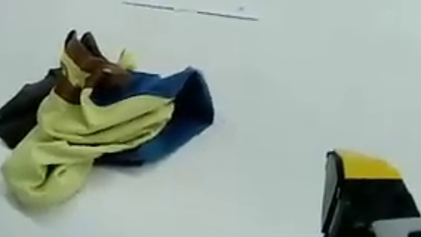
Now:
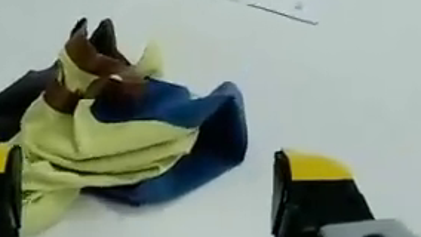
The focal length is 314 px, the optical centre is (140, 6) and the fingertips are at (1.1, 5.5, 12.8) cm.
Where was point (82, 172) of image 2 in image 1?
[93, 144]
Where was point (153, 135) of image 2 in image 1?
[142, 106]
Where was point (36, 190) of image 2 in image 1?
[60, 163]
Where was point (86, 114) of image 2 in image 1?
[88, 101]
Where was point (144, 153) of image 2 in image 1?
[137, 122]
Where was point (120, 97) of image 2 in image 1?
[110, 86]
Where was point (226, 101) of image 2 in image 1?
[191, 76]
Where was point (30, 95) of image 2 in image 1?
[34, 100]
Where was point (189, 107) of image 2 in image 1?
[163, 84]
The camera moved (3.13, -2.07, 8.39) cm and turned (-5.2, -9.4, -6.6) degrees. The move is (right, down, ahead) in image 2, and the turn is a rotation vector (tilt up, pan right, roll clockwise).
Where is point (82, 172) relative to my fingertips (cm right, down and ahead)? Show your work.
In image 1: (93, 144)
Lens distortion: too large to triangulate
Depth ≈ 20.9 cm
Right of the camera ≈ -4.4 cm
Down from the camera ≈ 12.5 cm
From the fingertips = (right, down, depth) - fingertips = (-4.4, 12.5, 20.9) - (1.1, 5.5, 12.8) = (-5.5, 7.0, 8.1) cm
Between the fingers? no
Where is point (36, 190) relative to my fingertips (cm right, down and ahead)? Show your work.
In image 1: (60, 163)
Lens distortion: too large to triangulate
Depth ≈ 19.1 cm
Right of the camera ≈ -7.6 cm
Down from the camera ≈ 13.4 cm
From the fingertips = (right, down, depth) - fingertips = (-7.6, 13.4, 19.1) - (1.1, 5.5, 12.8) = (-8.7, 7.9, 6.3) cm
Between the fingers? no
